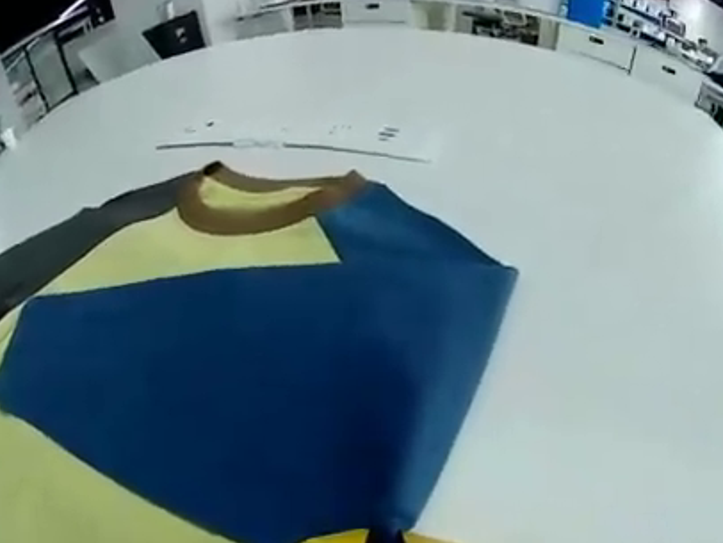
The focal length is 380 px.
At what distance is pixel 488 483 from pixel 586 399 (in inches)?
2.33

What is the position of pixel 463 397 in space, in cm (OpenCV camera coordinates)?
(4.0, 4.8, 13.5)

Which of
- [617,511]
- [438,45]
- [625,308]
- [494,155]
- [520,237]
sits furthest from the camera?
[438,45]

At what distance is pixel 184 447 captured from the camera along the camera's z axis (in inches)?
5.01

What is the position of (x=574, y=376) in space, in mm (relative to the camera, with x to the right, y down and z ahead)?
(94, 42, 142)

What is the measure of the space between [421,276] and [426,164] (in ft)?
0.405

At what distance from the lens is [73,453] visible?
128 millimetres

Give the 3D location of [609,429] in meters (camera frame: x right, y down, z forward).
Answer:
(0.106, 0.061, 0.122)

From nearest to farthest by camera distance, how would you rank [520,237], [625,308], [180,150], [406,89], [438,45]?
1. [625,308]
2. [520,237]
3. [180,150]
4. [406,89]
5. [438,45]

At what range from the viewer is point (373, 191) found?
0.767 feet

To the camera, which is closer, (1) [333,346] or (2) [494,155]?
(1) [333,346]

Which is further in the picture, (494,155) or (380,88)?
(380,88)

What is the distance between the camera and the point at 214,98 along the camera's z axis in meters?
0.457

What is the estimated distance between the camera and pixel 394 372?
14.0 centimetres

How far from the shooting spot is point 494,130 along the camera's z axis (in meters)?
0.307

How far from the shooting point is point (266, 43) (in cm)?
73.0

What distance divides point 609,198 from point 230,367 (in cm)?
27.5

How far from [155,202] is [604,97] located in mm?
566

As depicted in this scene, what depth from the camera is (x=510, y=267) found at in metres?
0.185

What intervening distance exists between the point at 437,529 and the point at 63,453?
0.597 ft

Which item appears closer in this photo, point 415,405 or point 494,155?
point 415,405

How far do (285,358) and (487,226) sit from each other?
137 mm

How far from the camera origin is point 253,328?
0.531 feet
